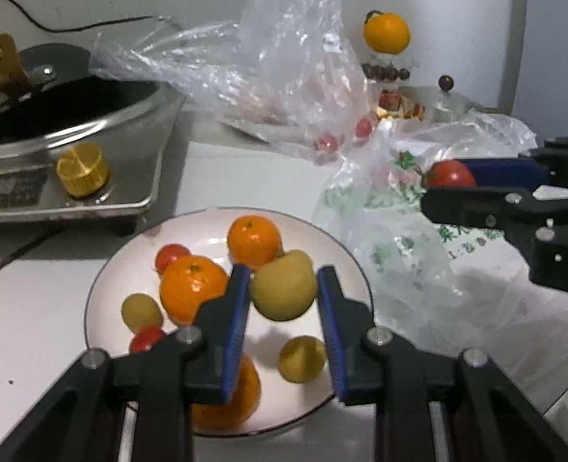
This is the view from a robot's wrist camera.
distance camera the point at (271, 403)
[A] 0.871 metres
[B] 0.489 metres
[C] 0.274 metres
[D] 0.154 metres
[D] 0.154 metres
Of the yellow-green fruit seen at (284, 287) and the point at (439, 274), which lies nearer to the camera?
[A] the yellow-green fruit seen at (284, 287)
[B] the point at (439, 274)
[A] the yellow-green fruit seen at (284, 287)
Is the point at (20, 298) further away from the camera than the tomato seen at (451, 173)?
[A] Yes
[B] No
[A] Yes
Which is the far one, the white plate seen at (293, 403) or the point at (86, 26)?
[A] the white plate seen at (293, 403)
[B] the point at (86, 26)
[B] the point at (86, 26)
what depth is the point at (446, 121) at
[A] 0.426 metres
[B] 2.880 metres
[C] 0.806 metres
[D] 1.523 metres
[A] 0.426 metres
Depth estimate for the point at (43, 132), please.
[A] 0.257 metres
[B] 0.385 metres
[A] 0.257 metres
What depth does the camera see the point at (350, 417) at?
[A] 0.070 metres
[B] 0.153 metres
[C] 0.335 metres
[B] 0.153 metres
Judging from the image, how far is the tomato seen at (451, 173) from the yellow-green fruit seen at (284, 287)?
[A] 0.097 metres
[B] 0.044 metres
[A] 0.097 metres
